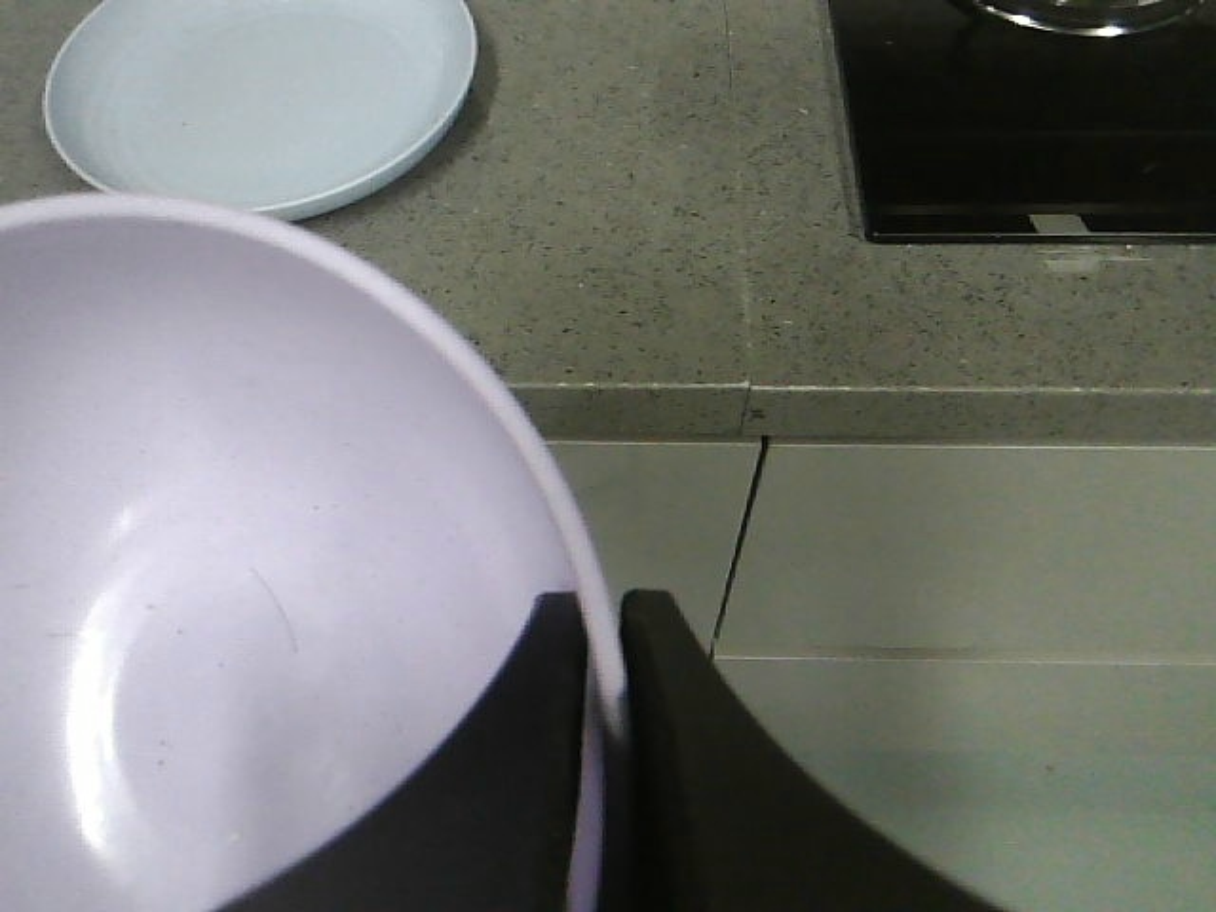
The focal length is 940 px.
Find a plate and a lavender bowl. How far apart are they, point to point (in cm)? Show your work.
Plate: pixel (259, 97), depth ≈ 51.1 cm
Lavender bowl: pixel (249, 572), depth ≈ 15.9 cm
Offset across the image ≈ 24.0 cm
Depth offset = 51.1 - 15.9 = 35.2 cm
Straight-line distance = √(offset across the image² + depth offset²) = √(24.0² + 35.2²) = 42.6 cm
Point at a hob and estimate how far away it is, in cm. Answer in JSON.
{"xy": [1026, 114], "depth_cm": 50.0}
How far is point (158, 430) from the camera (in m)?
0.155
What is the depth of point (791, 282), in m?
0.441
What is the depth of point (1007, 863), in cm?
102.9
